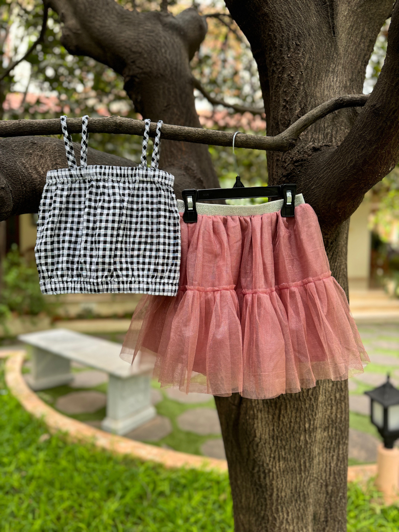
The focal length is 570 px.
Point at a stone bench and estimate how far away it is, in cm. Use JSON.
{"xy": [97, 357], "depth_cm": 369.1}
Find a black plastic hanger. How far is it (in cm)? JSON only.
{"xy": [239, 194], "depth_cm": 127.9}
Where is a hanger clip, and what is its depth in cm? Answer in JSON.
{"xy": [288, 200], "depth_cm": 128.3}
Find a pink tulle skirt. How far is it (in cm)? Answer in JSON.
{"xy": [250, 310], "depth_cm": 125.0}
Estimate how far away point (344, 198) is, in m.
1.301
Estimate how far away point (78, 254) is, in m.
1.234
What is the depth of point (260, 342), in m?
1.212
